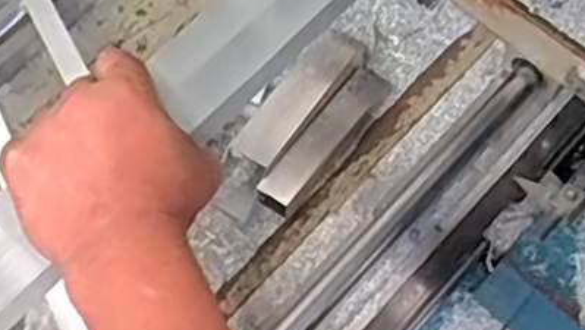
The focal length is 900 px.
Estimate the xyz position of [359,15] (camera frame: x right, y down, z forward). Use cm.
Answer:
(8.1, -17.8, 106.4)

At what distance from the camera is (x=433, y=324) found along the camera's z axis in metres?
1.10

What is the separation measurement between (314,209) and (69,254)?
20.36 inches

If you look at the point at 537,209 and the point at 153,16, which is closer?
the point at 537,209

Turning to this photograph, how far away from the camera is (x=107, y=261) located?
408 mm

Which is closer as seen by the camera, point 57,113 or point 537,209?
point 57,113

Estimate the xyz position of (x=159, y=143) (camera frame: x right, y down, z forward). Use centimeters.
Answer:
(-6.6, -1.1, 45.2)

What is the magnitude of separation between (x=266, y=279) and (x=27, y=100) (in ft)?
1.06

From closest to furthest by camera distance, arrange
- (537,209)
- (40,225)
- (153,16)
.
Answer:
(40,225) → (537,209) → (153,16)

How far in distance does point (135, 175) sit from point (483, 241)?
0.59 metres

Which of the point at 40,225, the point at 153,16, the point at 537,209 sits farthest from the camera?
the point at 153,16

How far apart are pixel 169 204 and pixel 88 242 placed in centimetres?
4.3

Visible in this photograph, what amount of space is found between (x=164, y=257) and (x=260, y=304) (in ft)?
1.59

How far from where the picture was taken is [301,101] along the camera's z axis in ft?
3.23

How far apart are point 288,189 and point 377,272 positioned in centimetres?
13.5

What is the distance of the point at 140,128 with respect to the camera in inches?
17.70

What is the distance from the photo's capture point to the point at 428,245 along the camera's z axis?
890 mm

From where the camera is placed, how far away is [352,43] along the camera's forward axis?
104.4cm

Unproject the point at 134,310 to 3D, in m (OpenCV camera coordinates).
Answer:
(-0.067, 0.061, 0.384)

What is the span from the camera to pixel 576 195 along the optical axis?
860 millimetres

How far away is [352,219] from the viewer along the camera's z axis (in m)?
0.89

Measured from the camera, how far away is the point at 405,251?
0.88 metres
